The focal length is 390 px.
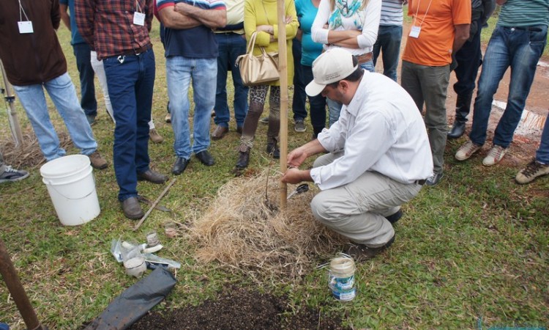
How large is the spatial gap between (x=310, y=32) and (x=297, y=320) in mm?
2995

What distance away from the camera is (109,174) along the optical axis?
4250 millimetres

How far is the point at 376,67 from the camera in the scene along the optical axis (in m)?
8.16

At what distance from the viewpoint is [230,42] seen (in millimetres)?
4543

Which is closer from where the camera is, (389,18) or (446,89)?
(446,89)

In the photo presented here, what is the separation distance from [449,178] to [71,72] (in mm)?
8264

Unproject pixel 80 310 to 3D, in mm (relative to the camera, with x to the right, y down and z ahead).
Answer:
(-1267, 947, 2561)

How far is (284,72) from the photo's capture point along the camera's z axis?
2.87m

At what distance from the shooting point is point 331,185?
2.78 meters

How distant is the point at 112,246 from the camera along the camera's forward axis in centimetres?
307

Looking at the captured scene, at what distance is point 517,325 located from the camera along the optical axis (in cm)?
243

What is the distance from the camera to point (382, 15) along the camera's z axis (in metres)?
4.71

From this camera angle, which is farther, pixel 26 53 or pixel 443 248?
pixel 26 53

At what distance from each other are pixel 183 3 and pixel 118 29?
25.5 inches

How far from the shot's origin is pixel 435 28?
359 centimetres

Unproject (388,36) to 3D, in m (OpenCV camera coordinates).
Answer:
(1.38, -1.56, 4.75)

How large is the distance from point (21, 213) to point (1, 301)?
1.18 metres

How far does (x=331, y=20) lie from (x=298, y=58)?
126 cm

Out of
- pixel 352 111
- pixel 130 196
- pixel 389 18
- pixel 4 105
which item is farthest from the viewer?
pixel 4 105

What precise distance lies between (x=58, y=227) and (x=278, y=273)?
1961mm

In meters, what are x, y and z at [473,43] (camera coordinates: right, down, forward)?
(2.20, -1.34, 4.36)

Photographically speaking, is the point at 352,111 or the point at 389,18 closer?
the point at 352,111

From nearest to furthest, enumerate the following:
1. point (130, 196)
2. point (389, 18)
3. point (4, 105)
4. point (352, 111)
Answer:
point (352, 111) → point (130, 196) → point (389, 18) → point (4, 105)
